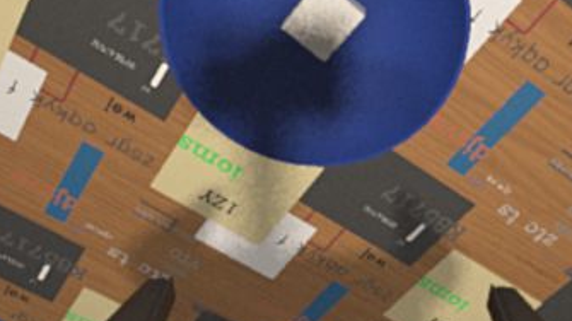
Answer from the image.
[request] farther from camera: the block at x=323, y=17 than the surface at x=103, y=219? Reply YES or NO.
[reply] NO.
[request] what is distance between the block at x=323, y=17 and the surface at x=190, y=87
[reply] 10.0 cm.
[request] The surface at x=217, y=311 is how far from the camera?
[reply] 49.1 cm.
